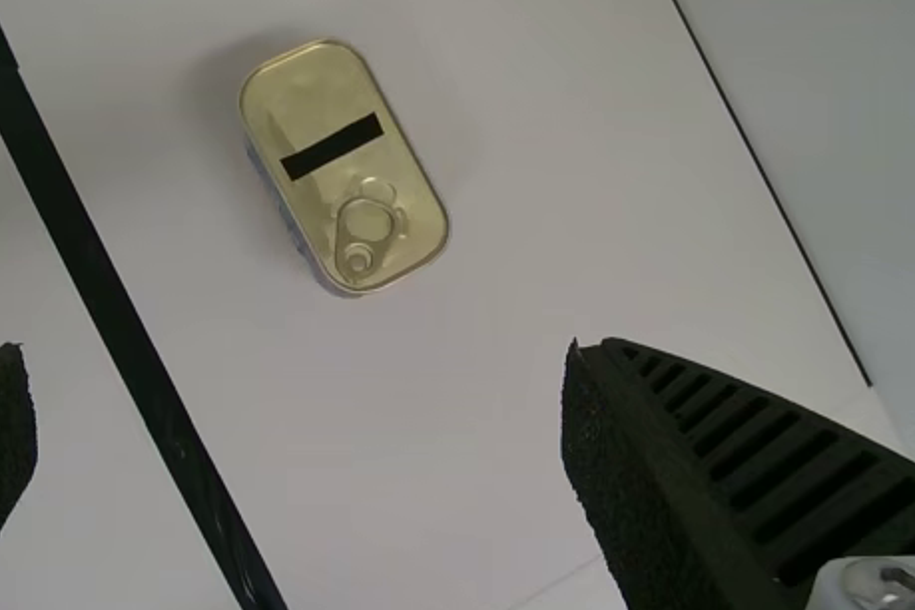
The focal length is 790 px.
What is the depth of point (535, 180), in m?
0.372
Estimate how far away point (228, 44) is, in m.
0.357
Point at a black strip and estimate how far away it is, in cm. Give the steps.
Position in the image: (361, 130)
Endpoints: (286, 171), (380, 122)
Span in the image = √((380 - 286)² + (171 - 122)²) = 106 px
Physical span ≈ 4.3 cm
Distance = focal length × physical span / span in the image = 790 × 4.3 / 106 = 32.0 cm
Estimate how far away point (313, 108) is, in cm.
31.1
